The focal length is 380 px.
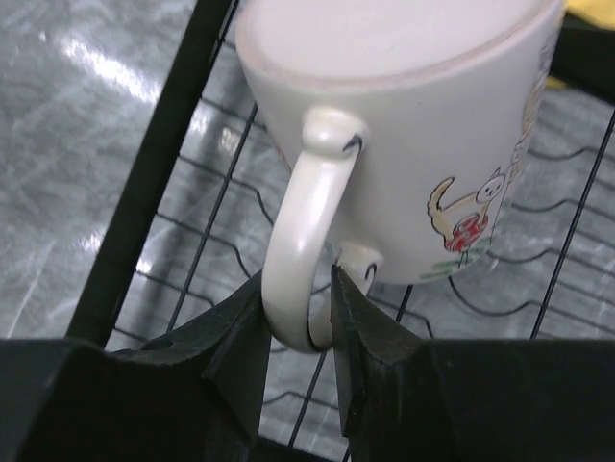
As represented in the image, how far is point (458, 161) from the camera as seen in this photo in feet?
0.375

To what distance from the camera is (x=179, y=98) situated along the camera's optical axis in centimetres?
18.7

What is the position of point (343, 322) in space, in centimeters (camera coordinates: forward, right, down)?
(9.0, 0.7, 2.2)

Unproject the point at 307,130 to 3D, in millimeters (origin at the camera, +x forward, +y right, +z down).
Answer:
(102, -2, -27)

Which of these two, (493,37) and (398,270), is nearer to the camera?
(493,37)

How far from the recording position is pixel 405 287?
0.256 metres

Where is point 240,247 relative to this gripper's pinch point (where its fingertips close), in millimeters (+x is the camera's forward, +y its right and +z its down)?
(97, -43, -6)

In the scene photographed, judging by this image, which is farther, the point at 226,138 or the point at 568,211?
the point at 568,211

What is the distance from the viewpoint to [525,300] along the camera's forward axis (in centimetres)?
26.5

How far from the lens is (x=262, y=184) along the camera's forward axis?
247 mm

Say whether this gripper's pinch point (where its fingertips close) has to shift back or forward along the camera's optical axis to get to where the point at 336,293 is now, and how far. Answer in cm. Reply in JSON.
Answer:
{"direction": "back", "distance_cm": 3.5}

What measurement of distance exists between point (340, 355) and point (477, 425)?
0.227 feet

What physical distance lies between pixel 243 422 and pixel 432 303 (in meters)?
0.195

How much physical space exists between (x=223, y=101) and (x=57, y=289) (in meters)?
0.159

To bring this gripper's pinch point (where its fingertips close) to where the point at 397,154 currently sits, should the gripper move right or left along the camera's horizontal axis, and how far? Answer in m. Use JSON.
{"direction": "right", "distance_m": 0.029}

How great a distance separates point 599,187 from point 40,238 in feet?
1.234

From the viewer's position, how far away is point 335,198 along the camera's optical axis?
0.103 metres

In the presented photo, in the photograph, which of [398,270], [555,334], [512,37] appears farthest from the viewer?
[555,334]

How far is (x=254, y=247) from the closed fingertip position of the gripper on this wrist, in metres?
0.104

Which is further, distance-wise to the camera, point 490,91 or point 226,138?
point 226,138

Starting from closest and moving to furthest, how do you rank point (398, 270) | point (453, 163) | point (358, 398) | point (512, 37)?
point (358, 398) → point (512, 37) → point (453, 163) → point (398, 270)

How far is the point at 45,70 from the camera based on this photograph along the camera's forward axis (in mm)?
232

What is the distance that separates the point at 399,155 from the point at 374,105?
0.019m

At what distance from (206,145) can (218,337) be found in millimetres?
186

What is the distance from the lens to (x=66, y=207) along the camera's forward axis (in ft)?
0.771

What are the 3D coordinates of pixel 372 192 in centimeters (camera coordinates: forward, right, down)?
(12.5, 1.9, -1.2)

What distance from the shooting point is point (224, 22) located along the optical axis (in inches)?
8.13
